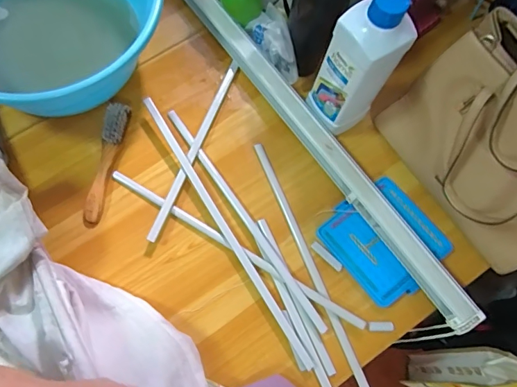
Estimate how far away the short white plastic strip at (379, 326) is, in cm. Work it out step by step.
Edge pixels: (367, 327), (394, 327)
True size across the line of sight ≈ 3.9 cm
Apparent size = 394 − 367 = 27 px
Focal length ≈ 440 px
Depth = focal length × true size ÷ apparent size = 440 × 3.9 ÷ 27 = 63.6 cm
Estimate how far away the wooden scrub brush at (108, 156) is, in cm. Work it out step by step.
Edge pixels: (121, 102), (89, 227)
True size across the line of sight ≈ 19.9 cm
Apparent size = √((121 − 89)² + (227 − 102)²) = 129 px
Depth = focal length × true size ÷ apparent size = 440 × 19.9 ÷ 129 = 67.9 cm
